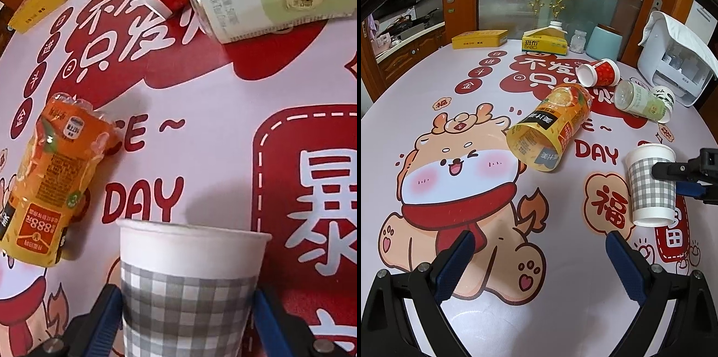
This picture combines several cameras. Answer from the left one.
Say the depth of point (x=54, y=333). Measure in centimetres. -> 20.9 centimetres.
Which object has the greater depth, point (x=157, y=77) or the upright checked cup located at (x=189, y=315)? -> Point (x=157, y=77).
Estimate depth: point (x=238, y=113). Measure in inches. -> 7.2 inches.
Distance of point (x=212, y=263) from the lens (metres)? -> 0.098 metres.
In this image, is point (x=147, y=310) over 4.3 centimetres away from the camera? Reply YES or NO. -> YES.
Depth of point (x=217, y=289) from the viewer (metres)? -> 0.099 metres.
